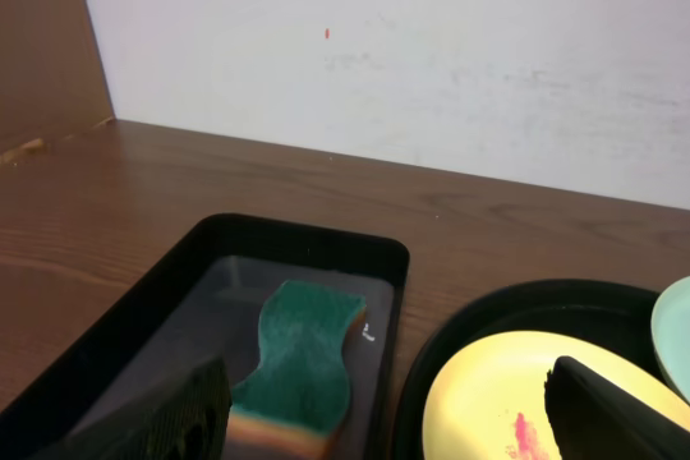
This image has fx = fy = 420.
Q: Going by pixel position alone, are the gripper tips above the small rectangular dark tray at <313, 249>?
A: No.
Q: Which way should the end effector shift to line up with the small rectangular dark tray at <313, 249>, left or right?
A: left
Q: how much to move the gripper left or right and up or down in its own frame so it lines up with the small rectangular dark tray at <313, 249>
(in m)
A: 0.07 to the left, then 0.11 down
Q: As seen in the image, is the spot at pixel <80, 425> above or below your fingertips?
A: Below.
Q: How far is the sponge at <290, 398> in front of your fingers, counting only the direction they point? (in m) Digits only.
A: 0.10
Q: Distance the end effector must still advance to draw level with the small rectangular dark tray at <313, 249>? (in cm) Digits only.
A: 26
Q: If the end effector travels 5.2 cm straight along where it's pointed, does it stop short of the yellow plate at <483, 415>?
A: Yes.
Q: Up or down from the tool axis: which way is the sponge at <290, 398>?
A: down
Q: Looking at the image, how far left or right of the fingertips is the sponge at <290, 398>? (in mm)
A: 56 to the left
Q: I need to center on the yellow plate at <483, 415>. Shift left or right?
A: right
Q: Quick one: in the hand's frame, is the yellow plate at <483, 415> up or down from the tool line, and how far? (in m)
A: 0.15 down
